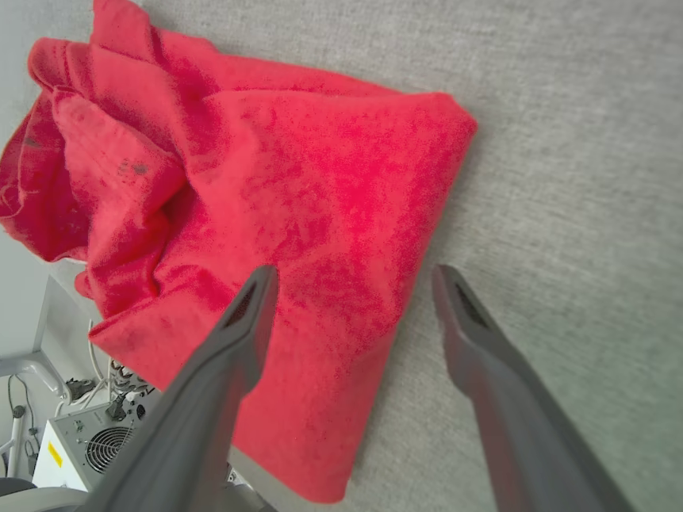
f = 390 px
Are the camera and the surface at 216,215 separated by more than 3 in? yes
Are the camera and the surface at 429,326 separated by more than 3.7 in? yes
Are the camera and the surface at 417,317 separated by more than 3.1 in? yes
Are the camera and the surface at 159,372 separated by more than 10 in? no
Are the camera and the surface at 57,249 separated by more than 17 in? no
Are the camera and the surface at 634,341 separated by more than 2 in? yes
